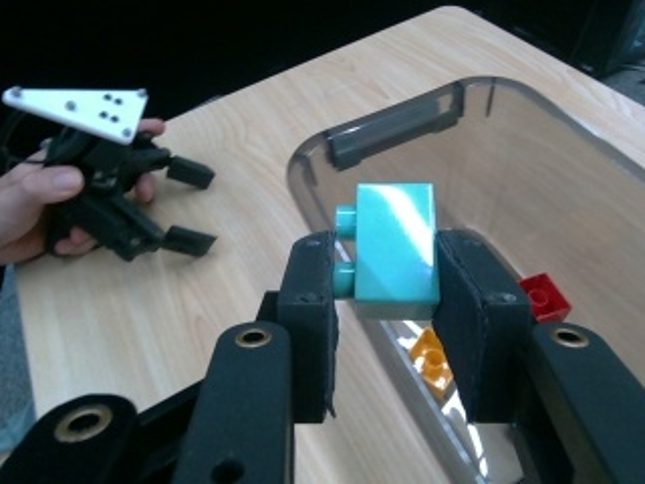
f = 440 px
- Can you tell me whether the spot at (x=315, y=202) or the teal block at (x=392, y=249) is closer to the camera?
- the teal block at (x=392, y=249)
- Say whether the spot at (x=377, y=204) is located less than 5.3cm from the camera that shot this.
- no
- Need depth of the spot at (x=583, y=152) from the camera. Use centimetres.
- 23.7cm
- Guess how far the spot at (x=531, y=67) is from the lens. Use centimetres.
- 48.3cm
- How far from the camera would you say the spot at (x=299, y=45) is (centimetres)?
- 75.6cm
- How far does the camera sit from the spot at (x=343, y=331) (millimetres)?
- 323mm
